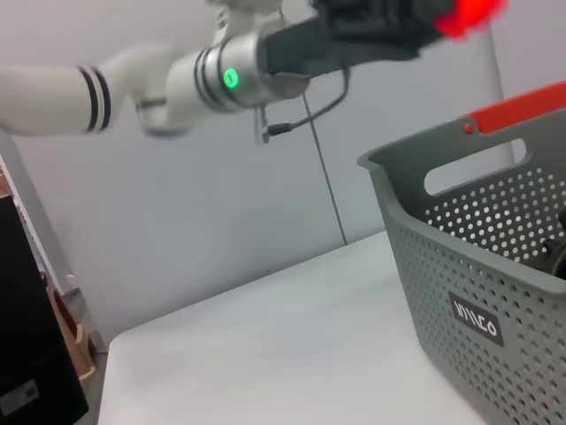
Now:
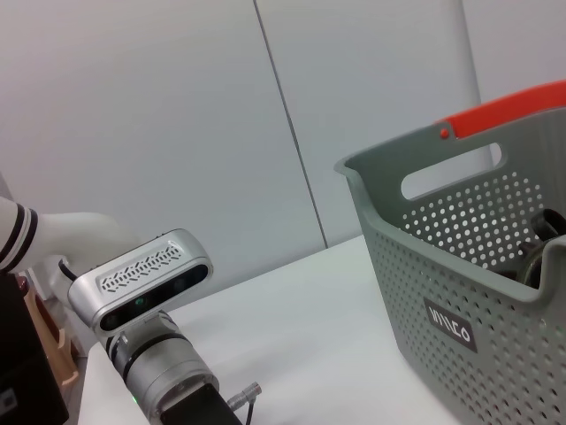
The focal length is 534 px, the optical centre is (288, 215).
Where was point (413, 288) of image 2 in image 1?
[438, 282]
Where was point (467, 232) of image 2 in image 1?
[490, 228]
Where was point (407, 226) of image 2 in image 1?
[429, 221]
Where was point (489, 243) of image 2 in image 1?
[513, 240]
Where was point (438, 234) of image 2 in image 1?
[461, 230]
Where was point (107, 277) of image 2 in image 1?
moved
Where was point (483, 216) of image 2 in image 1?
[507, 212]
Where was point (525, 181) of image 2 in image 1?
[550, 177]
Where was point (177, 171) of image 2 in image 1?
[198, 166]
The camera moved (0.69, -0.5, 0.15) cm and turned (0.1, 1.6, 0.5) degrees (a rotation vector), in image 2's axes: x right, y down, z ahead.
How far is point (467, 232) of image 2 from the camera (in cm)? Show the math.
Match in image 1: (490, 228)
Lens distortion: small
Corrected for the turn = (490, 228) rotated by (-0.1, -1.6, -0.5) degrees = (473, 227)
Disparity in x = 473 − 467 = 6 px, too small to triangulate
Depth ≈ 54.5 cm
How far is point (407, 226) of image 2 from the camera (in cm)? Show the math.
Match in image 1: (429, 221)
Lens distortion: small
Corrected for the turn = (429, 221) rotated by (-0.1, -1.6, -0.5) degrees = (413, 221)
Disparity in x = 413 − 407 = 6 px, too small to triangulate
Depth ≈ 52.7 cm
